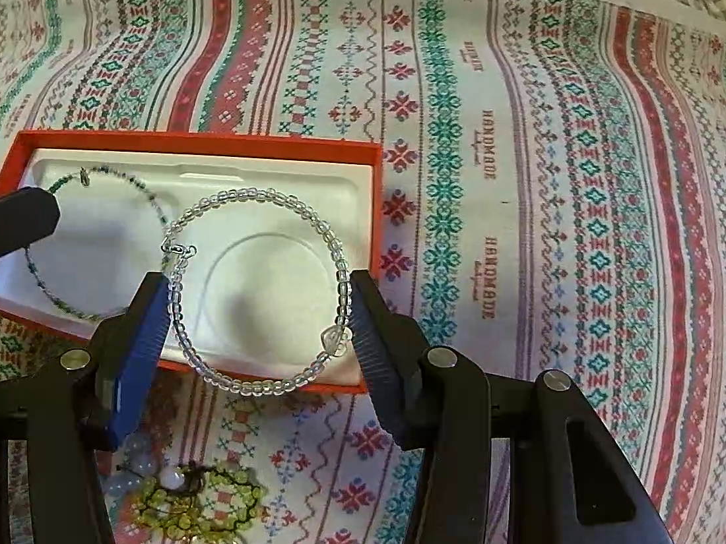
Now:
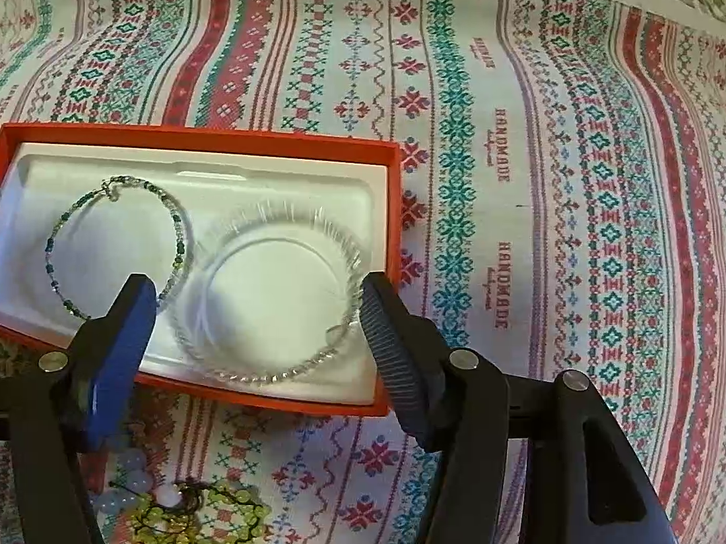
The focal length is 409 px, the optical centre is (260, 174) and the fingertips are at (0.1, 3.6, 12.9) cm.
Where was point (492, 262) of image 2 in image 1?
[479, 256]
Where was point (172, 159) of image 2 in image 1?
[175, 162]
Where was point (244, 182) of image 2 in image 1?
[241, 183]
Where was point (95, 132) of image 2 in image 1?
[104, 138]
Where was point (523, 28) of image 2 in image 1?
[512, 31]
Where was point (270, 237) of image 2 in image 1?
[267, 232]
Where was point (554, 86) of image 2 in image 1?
[541, 86]
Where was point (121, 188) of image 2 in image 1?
[130, 190]
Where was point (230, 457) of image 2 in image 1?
[230, 440]
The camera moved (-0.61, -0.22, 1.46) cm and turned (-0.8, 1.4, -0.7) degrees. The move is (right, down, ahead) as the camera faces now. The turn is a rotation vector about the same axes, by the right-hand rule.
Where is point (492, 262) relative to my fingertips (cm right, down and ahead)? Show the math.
Same point in image 1: (479, 256)
Lens distortion: too large to triangulate
Estimated depth ≈ 16.7 cm
Right of the camera ≈ 11.0 cm
Down from the camera ≈ 4.2 cm
From the fingertips = (right, down, depth) - fingertips = (11.0, 4.2, 16.7) - (0.1, 3.6, 12.9) = (10.9, 0.6, 3.8) cm
Is that point where the fingertips would close? no
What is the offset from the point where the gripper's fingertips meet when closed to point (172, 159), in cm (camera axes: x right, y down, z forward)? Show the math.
Same point in image 1: (175, 162)
Lens distortion: small
Corrected for the turn = (175, 162) rotated by (0.8, -1.4, 0.7) degrees = (165, 155)
Shift in x = 165 - 172 = -7 px, too small to triangulate
Estimated depth ≈ 16.7 cm
Right of the camera = (x - centre x) * depth / focal length = (172 - 260) * 16.7 / 409 = -3.6 cm
Down from the camera = (y - centre y) * depth / focal length = (159 - 174) * 16.7 / 409 = -0.6 cm
From the fingertips = (right, down, depth) - fingertips = (-3.6, -0.6, 16.7) - (0.1, 3.6, 12.9) = (-3.7, -4.2, 3.8) cm
Is that point where the fingertips would close? no
